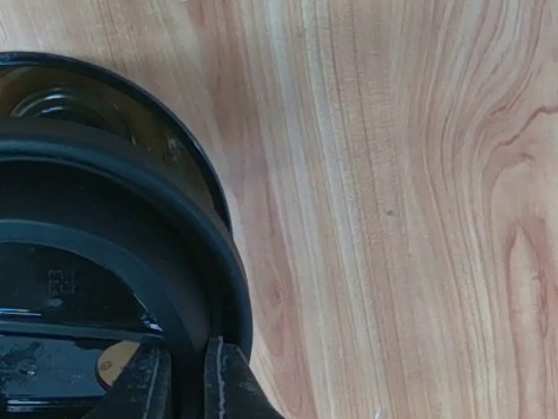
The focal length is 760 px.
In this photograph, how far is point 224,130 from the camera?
0.257m

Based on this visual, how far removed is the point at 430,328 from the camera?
0.296 meters

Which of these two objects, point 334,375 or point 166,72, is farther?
point 334,375

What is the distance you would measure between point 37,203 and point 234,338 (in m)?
0.049

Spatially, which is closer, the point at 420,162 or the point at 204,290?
the point at 204,290

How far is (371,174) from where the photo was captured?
27.1 cm

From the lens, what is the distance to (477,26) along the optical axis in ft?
0.858

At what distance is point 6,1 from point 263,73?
84 mm

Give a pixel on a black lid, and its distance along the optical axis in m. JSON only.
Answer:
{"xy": [24, 322], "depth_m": 0.134}

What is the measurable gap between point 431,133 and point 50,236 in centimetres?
17.2

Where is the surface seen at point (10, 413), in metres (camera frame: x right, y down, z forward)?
(-0.054, 0.041, 0.145)

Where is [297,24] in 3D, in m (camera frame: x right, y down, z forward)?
(0.005, -0.059, 0.251)

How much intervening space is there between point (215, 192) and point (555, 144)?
0.523 ft

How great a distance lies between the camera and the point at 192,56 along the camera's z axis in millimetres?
247

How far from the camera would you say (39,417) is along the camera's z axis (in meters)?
0.146

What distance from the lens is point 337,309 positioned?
0.286 m

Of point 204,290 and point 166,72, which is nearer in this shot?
point 204,290

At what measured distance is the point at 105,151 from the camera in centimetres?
13.5
